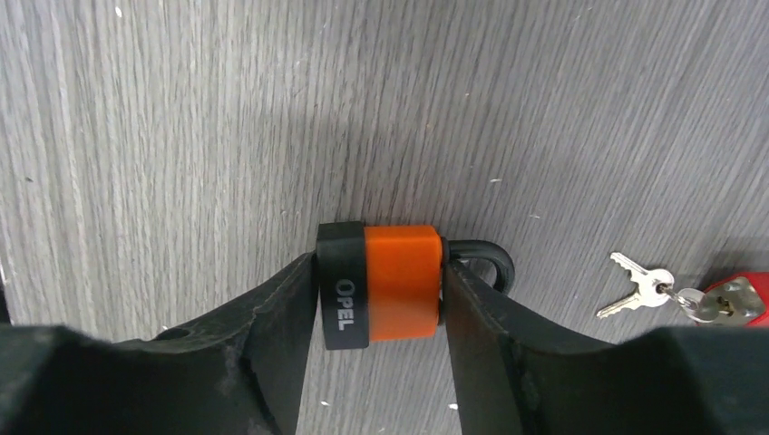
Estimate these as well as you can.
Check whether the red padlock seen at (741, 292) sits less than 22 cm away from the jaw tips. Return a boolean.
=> true
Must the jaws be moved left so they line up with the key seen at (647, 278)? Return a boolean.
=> false
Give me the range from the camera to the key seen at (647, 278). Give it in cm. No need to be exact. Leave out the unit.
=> 16
